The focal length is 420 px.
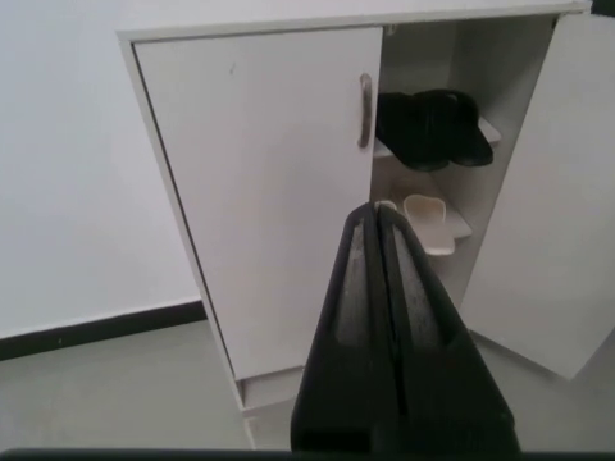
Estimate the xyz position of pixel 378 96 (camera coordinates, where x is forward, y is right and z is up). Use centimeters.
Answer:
(64.6, 11.0, 20.7)

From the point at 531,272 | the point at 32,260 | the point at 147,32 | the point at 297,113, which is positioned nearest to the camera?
the point at 147,32

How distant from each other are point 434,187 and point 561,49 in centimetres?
39.9

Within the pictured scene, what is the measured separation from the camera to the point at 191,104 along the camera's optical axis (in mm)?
403

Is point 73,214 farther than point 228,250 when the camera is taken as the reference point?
Yes

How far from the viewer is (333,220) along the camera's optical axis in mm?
546

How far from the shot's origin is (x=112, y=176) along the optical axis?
0.730m

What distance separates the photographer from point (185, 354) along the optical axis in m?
0.943

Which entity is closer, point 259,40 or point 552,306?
point 259,40

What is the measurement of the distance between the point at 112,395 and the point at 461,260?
2.465 ft

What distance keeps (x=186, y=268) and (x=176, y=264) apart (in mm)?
23

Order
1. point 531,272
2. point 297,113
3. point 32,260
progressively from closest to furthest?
point 297,113 < point 531,272 < point 32,260

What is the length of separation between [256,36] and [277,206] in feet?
0.634

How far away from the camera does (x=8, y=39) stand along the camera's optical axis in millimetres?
584

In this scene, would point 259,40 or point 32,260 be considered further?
point 32,260

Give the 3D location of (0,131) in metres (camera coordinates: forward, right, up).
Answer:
(0.655, -0.448, 0.146)

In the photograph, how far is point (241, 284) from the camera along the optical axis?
1.905 feet

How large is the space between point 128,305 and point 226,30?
2.378 feet

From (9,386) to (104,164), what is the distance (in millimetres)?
549

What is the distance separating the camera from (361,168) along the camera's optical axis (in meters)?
0.502

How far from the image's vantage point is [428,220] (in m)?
0.746

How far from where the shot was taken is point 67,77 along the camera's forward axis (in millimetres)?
622

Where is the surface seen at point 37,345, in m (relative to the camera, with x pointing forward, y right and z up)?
(0.936, -0.571, -0.244)
